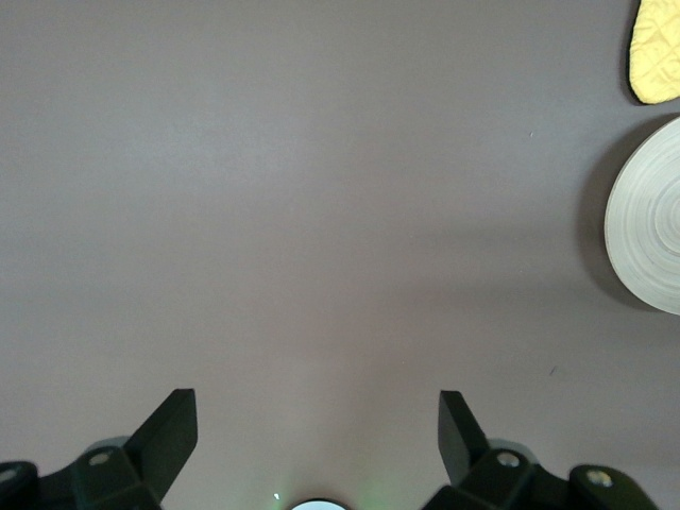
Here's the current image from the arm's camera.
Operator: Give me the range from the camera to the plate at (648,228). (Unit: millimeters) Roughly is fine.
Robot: About 596 mm
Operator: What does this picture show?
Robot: It shows a plain grey surface seen from a gripper's camera, with a few items partly in view around the edges.
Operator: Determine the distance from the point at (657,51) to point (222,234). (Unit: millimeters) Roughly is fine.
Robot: About 667 mm
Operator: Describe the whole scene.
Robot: Most of the view is a smooth, empty grey surface. A round white item with fine circular lines and a yellow quilted item are cut off by the right side, and two black gripper fingers reach in from the bottom. Between the fingers, the top of something pale and rounded just shows at the bottom edge.
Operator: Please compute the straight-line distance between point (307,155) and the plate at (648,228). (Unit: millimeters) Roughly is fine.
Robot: About 510 mm
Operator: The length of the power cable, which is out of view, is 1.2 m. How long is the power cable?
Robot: The power cable is 1.2 m long.
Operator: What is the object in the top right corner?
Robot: It is a yellow item with a quilted pattern and a dark edge, only partly in view.
